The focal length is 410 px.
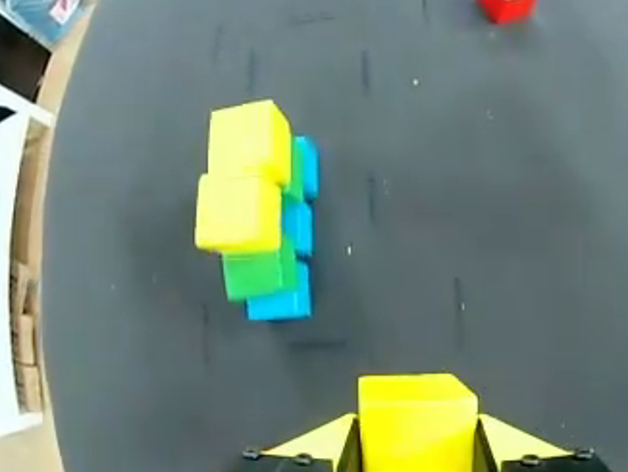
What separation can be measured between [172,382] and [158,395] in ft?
0.058

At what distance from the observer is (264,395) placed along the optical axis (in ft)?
0.805

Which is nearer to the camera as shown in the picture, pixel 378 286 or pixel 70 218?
pixel 378 286

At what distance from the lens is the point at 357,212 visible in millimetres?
248

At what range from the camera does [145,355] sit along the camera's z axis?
271 millimetres

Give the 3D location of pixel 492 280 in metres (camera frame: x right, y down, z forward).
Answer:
(0.104, 0.026, 0.222)

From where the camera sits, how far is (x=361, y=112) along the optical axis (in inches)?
10.18

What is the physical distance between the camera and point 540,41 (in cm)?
23.7

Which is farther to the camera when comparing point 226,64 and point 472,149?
point 226,64

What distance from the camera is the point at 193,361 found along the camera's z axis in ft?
0.856

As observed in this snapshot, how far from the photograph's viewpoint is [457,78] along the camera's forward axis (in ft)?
0.810

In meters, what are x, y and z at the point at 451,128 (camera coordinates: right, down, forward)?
(0.085, -0.070, 0.242)

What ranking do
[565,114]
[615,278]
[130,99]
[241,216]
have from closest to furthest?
[241,216] < [615,278] < [565,114] < [130,99]

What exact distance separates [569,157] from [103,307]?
1.159 ft

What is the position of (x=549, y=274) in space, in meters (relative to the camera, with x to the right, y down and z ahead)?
(0.140, 0.022, 0.213)

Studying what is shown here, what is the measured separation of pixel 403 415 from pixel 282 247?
0.120 m

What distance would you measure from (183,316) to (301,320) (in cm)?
8.6

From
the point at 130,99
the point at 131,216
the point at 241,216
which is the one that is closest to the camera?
the point at 241,216

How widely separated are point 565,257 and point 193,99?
0.940 ft

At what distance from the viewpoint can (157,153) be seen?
0.294 meters

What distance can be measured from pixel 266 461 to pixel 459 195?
20.1cm

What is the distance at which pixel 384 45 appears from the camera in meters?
0.264

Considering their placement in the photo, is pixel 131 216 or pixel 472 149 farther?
pixel 131 216
